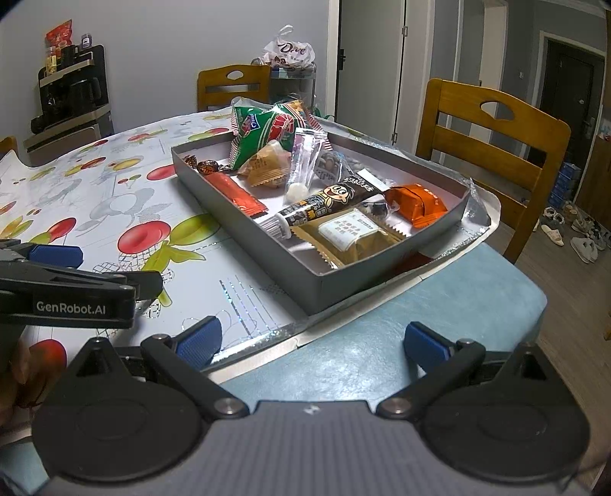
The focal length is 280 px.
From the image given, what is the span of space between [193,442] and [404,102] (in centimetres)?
268.6

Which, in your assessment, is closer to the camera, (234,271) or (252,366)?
(252,366)

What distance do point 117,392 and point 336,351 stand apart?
0.395ft

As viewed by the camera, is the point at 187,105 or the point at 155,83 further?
the point at 187,105

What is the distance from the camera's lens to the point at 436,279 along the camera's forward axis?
19.9 cm

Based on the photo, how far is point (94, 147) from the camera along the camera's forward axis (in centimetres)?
55.8

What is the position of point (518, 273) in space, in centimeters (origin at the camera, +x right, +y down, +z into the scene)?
(18.6, 1.7, 20.7)

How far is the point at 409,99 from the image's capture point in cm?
211.6

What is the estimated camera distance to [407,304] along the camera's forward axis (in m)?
0.180

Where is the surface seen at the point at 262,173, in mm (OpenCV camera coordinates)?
(-47, -79, 267)

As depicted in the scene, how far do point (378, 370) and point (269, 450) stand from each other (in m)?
0.113

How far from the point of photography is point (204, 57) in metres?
1.201

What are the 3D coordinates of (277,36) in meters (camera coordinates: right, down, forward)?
(-0.177, -1.140, 1.164)

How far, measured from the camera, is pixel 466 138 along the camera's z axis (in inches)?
25.98

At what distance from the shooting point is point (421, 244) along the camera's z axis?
0.203 m

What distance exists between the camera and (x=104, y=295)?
0.346 ft

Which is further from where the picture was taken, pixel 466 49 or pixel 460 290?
pixel 466 49

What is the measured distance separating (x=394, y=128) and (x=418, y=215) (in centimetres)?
252.5

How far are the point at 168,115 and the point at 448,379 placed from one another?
170.2 cm

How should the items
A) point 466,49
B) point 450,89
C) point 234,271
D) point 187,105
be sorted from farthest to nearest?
point 466,49
point 187,105
point 450,89
point 234,271

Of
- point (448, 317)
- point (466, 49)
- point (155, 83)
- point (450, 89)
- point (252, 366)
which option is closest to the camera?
point (252, 366)

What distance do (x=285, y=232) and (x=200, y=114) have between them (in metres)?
0.718

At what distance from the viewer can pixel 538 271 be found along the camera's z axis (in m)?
1.362
